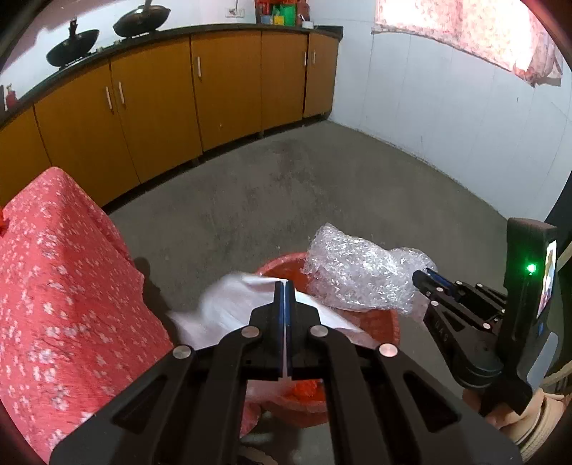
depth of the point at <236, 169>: 109cm
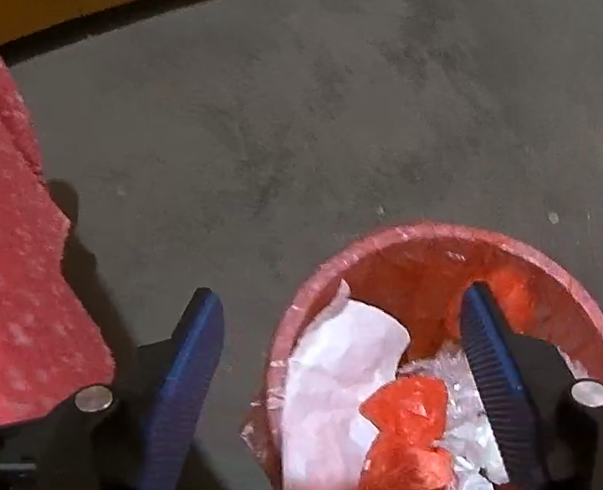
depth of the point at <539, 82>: 100cm
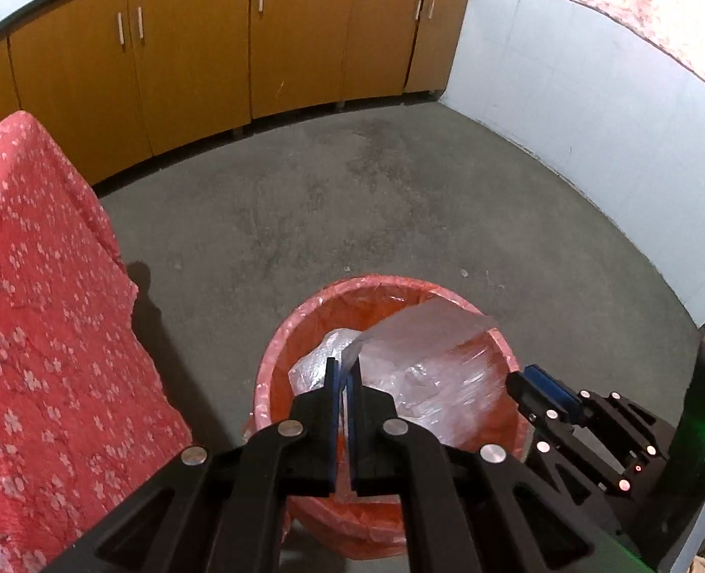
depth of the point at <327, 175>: 93cm
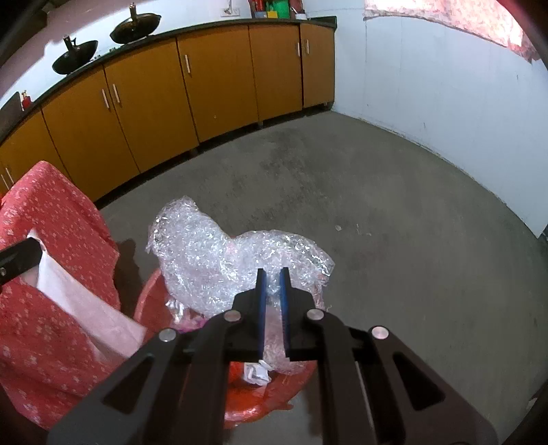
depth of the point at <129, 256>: 67cm
